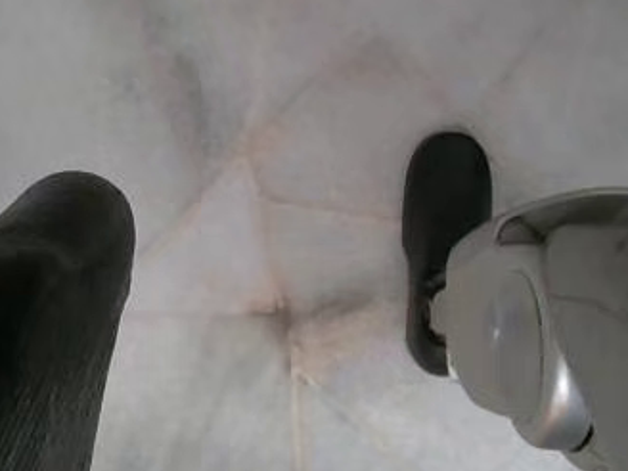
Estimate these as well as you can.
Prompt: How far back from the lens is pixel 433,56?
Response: 0.593 m

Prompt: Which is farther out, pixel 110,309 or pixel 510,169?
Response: Pixel 510,169

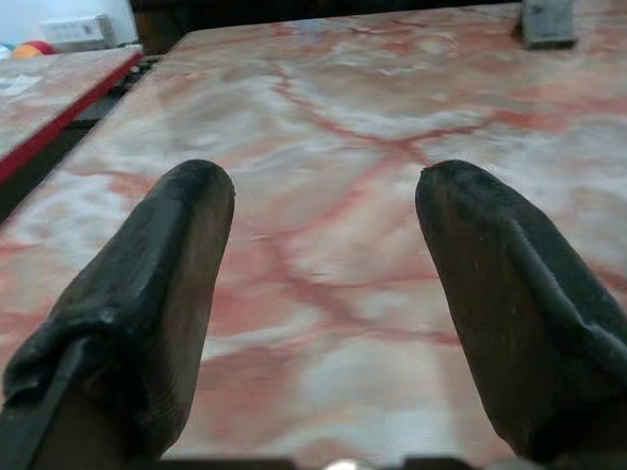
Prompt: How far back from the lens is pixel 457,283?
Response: 0.082 m

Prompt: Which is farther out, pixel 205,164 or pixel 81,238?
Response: Pixel 81,238

